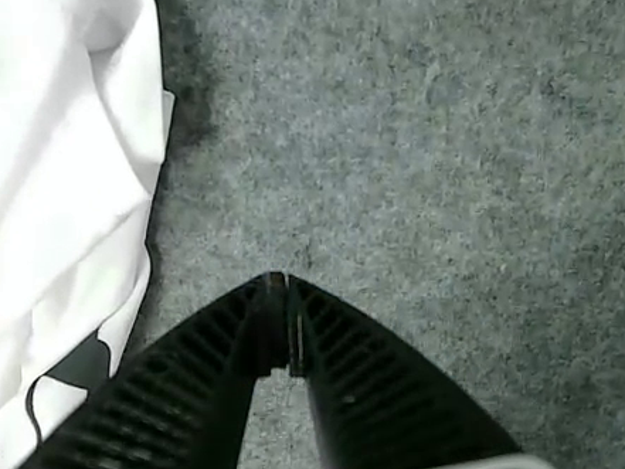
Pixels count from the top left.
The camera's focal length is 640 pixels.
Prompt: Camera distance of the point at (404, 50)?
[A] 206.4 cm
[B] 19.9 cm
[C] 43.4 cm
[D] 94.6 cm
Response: [B]

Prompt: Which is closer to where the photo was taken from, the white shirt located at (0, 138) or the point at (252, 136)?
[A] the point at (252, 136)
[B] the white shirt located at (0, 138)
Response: [B]

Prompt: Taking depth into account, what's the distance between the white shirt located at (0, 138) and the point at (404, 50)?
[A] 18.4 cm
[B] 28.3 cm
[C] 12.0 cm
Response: [C]

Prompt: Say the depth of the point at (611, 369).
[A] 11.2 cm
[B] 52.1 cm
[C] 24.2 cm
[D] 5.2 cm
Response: [C]

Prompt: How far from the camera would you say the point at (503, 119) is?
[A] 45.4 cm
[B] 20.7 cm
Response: [B]

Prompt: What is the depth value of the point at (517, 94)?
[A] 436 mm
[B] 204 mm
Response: [B]

